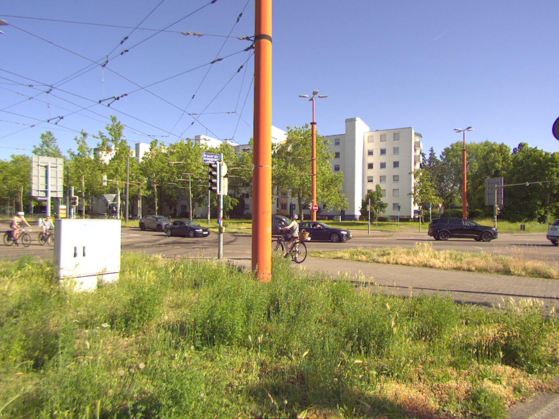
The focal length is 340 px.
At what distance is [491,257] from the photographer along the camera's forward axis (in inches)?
400

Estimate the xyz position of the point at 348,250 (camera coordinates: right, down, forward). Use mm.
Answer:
(2754, 1560, 13708)

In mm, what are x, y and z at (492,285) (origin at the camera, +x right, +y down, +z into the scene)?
(4663, 1594, 7489)

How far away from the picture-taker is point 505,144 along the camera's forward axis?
75554mm

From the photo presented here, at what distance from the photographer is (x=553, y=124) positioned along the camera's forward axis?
689cm

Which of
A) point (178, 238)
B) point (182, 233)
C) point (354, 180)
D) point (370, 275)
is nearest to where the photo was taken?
point (370, 275)

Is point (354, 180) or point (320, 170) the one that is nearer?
point (320, 170)

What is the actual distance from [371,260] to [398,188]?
62411mm

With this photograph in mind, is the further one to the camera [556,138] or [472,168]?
[472,168]

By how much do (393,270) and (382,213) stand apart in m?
59.5

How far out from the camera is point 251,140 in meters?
7.64

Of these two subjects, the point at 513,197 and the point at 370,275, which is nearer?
the point at 370,275

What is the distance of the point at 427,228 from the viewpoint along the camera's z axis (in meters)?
25.0

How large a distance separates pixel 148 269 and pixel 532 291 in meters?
8.20

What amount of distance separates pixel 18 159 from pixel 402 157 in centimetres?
7249

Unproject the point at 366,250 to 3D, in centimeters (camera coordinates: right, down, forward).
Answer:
(338, 155, 1336)

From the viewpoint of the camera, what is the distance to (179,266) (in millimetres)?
7871

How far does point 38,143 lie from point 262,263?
61260mm

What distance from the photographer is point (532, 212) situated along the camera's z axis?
59.5m

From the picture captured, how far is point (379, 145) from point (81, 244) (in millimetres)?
71410

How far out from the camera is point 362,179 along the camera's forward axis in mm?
73758

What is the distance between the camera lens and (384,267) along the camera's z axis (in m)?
10.1

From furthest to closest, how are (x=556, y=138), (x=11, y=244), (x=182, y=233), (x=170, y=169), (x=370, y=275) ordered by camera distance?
(x=170, y=169) > (x=182, y=233) > (x=11, y=244) > (x=370, y=275) > (x=556, y=138)
